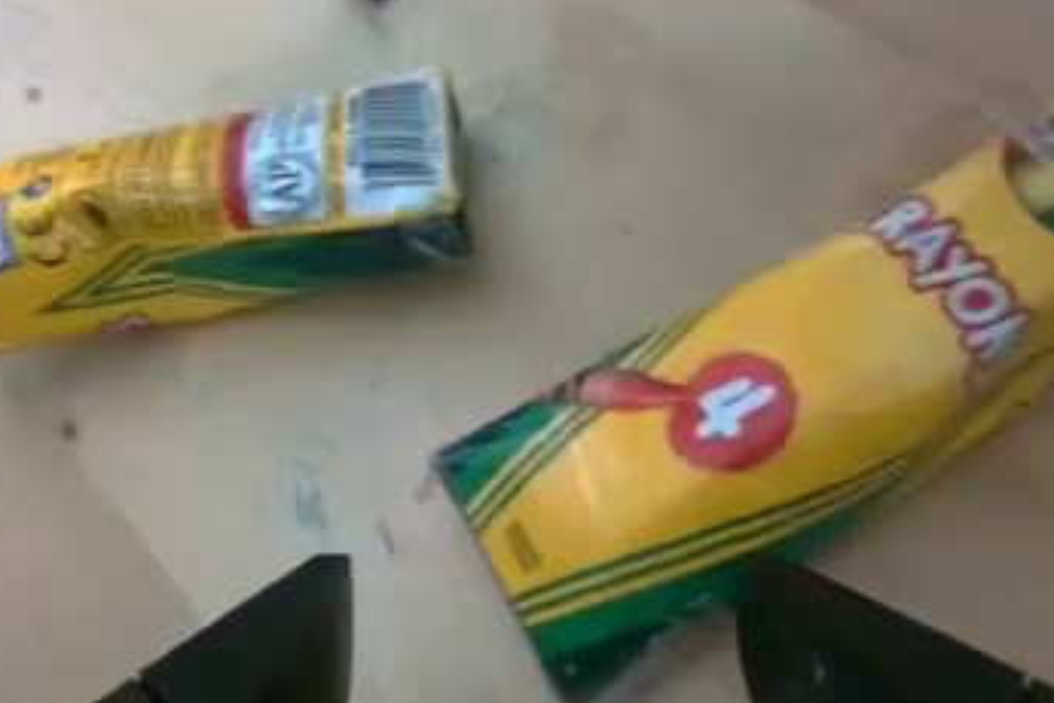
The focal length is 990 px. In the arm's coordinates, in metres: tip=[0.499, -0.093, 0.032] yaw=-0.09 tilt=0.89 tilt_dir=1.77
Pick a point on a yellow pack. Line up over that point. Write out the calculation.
Yellow pack: pixel (780, 408)
Where the gripper would land: (562, 612)
Error right in the picture ≈ 0.028 m
Error up in the picture ≈ 0.020 m
Picture right, in the arm's axes = (cos(yaw), sin(yaw)) = (cos(-0.09), sin(-0.09)) = (0.996, -0.090)
Picture up, in the arm's axes = (-sin(yaw), cos(yaw)) = (0.090, 0.996)
Move = error right × picture right + error up × picture up = 0.028 × (0.996, -0.090) + 0.020 × (0.090, 0.996) = (0.030, 0.017) m
New position = tip + move = (0.499, -0.093) + (0.030, 0.017) = (0.529, -0.076) m
Distance to move = √(0.030² + 0.017²) = 0.034 m
Lined up to begin with (within 0.02 m)? 0.034 ≥ 0.02, so no
